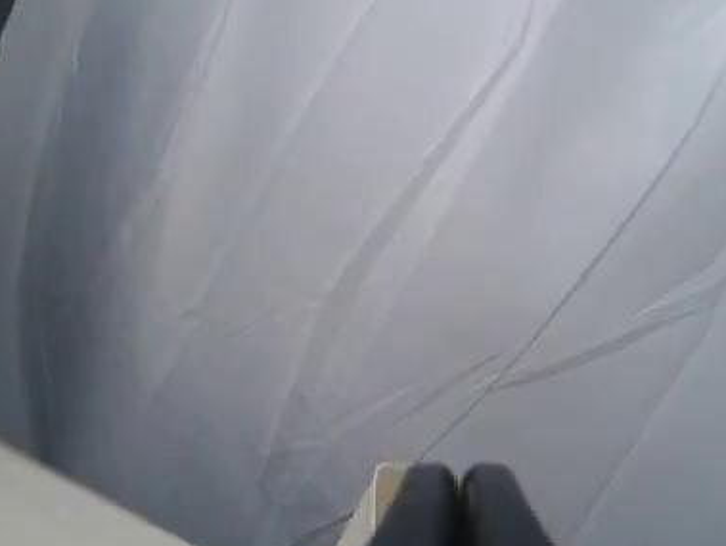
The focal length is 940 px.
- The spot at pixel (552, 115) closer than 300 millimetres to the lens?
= No.
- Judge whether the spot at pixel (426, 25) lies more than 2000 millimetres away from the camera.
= No.
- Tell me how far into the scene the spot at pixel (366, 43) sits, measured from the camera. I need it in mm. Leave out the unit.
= 806
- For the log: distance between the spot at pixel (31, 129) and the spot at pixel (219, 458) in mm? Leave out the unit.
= 343
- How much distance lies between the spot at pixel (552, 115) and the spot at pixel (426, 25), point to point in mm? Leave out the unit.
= 132
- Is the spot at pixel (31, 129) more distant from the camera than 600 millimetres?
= Yes.
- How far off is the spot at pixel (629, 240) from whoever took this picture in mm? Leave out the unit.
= 819
